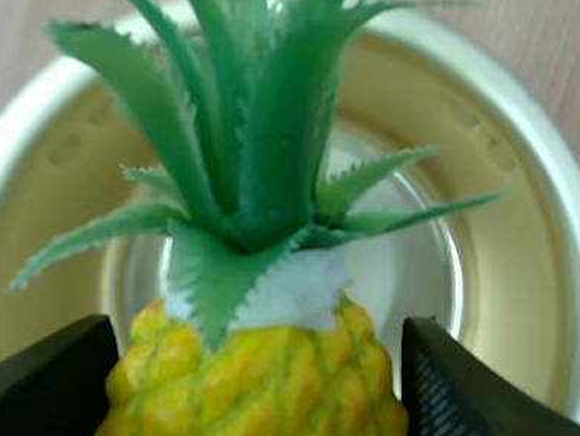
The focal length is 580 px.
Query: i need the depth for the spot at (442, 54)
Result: approximately 14.0 centimetres
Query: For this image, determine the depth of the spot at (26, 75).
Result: approximately 21.8 centimetres
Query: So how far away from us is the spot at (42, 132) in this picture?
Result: approximately 14.6 centimetres
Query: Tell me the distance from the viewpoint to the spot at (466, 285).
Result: approximately 20.0 centimetres
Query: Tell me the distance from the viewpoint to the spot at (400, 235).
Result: approximately 20.7 centimetres
